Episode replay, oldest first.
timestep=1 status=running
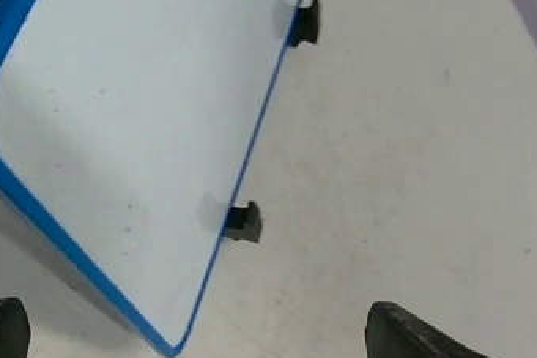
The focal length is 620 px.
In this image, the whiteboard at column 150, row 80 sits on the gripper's left.
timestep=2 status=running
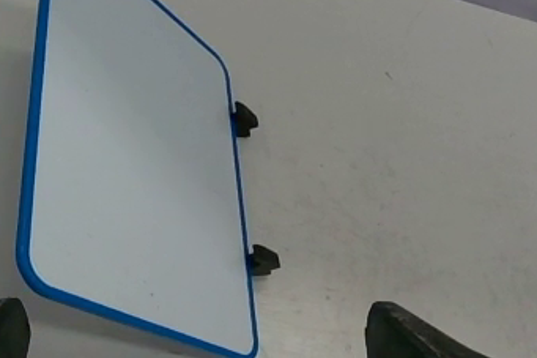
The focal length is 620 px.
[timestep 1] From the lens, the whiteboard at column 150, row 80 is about 0.207 m away.
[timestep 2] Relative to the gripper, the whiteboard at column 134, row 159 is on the left.
